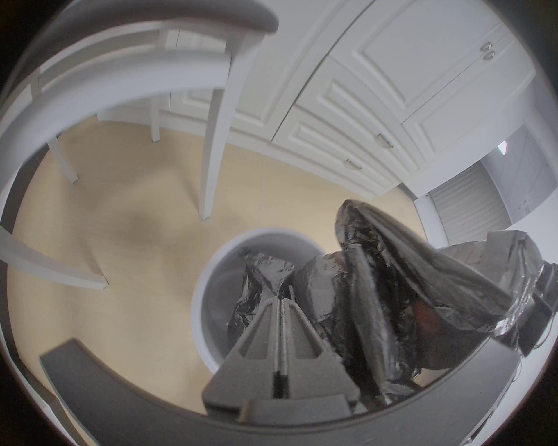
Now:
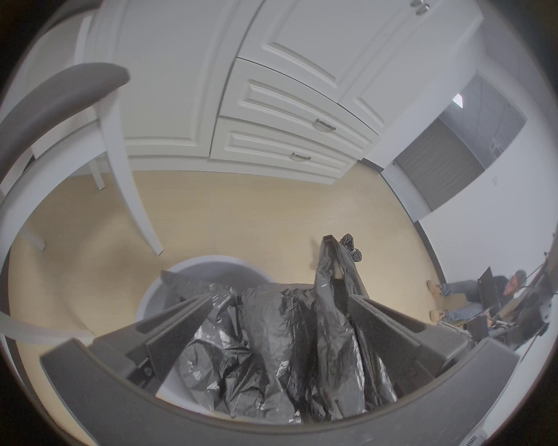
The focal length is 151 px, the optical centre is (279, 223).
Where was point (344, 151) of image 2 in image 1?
[393, 170]
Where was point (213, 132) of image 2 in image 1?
[283, 118]
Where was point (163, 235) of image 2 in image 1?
[211, 202]
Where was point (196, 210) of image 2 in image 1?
[248, 187]
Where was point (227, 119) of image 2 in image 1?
[300, 110]
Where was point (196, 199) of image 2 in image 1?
[249, 177]
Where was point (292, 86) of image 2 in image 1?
[367, 97]
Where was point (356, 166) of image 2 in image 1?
[395, 189]
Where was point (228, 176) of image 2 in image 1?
[281, 164]
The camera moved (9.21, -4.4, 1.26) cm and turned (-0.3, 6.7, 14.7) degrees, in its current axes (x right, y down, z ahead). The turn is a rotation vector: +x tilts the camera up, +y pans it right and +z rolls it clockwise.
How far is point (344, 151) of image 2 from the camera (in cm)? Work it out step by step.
Match in image 1: (393, 170)
Lens distortion: too large to triangulate
Estimated depth ≈ 69.8 cm
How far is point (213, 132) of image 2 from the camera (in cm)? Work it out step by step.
Match in image 1: (283, 118)
Lens distortion: too large to triangulate
Estimated depth ≈ 44.3 cm
